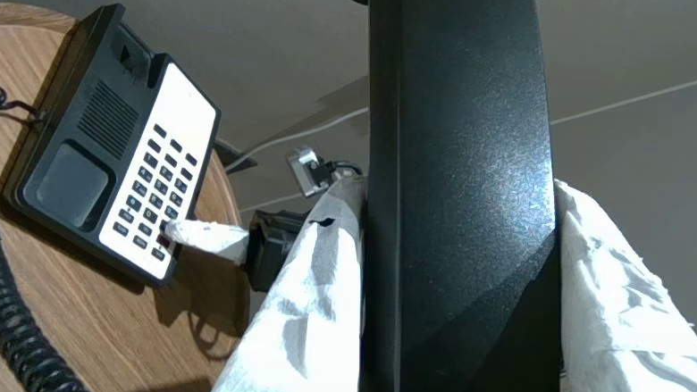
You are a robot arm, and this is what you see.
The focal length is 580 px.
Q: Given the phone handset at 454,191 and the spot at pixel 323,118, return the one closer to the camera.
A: The phone handset at 454,191 is in front.
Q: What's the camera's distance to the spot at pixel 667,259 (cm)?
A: The spot at pixel 667,259 sits about 88.3cm away.
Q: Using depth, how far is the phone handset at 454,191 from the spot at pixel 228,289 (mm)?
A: ~593mm
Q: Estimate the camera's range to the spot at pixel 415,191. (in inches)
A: About 3.8in.
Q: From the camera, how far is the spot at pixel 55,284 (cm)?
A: 46.9cm.
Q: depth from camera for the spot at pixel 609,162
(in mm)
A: 982mm or so.
